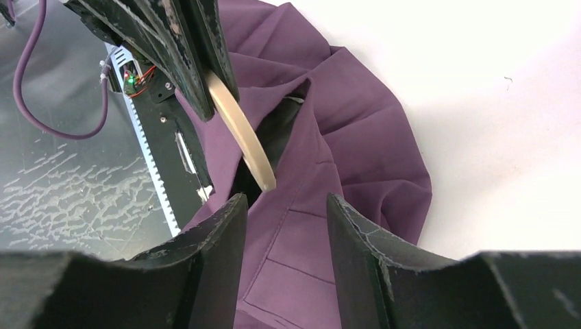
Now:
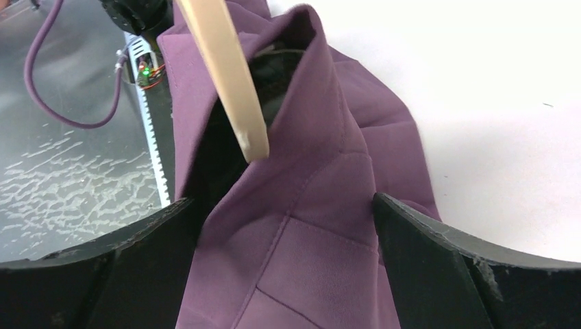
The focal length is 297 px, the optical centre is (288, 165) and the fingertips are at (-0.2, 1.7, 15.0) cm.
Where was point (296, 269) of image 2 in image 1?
[292, 242]
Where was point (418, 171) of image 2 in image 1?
[405, 146]
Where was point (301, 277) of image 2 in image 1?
[296, 246]
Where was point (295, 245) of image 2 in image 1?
[292, 227]
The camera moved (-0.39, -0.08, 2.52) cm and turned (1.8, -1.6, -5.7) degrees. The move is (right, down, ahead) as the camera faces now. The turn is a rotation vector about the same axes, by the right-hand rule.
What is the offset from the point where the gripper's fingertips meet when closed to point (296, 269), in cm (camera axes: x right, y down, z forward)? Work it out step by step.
In image 1: (292, 242)
Lens distortion: small
Without the rotation = (292, 242) rotated by (-1.8, 1.6, 5.7) degrees = (292, 252)
Parallax in y = 252 - 269 = -17 px
Pixels from centre = 252 - 165 = 87 px
Depth = (focal length × move down - pixels from centre × move ahead) / parallax = (297 × (-0.08) - 87 × 2.52) / (-17) = (-23.76 - 219.24) / (-17) = -243 / (-17) = 14.3 cm
Right of the camera = (x - centre x) × depth / focal length = (296 - 288) × 14.3 / 297 = 0.4 cm
Down from the camera = (y - centre y) × depth / focal length = (269 - 165) × 14.3 / 297 = 5.0 cm
Offset = (right, down, depth) - fingertips = (0.4, 5.0, 14.3) - (-0.2, 1.7, 15.0) = (0.6, 3.3, -0.7) cm
Between the fingers? maybe
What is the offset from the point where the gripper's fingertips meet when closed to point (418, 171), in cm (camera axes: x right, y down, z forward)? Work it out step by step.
In image 1: (405, 146)
Lens distortion: small
Without the rotation = (405, 146) rotated by (-1.8, 1.6, 5.7) degrees = (415, 167)
Parallax in y = 167 - 171 = -4 px, too small to triangulate
Estimated depth ≈ 32.3 cm
Right of the camera = (x - centre x) × depth / focal length = (418 - 288) × 32.3 / 297 = 14.1 cm
Down from the camera = (y - centre y) × depth / focal length = (171 - 165) × 32.3 / 297 = 0.7 cm
Offset = (right, down, depth) - fingertips = (14.1, 0.7, 32.3) - (-0.2, 1.7, 15.0) = (14.3, -1.0, 17.3) cm
Between the fingers? no
